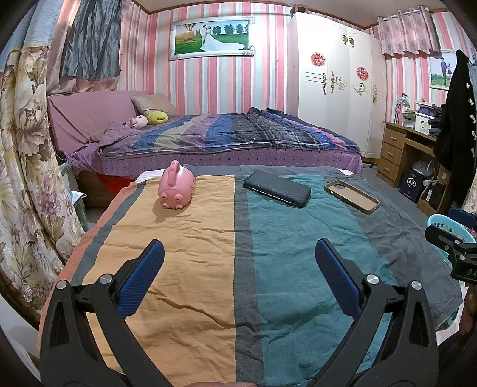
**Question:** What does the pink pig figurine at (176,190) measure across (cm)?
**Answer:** About 7.4 centimetres across.

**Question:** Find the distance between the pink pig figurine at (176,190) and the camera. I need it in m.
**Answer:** It's about 0.342 metres away.

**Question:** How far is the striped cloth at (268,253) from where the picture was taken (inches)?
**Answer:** Somewhere near 10.3 inches.

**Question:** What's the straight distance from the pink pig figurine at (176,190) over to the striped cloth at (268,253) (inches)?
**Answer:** Just about 8.1 inches.

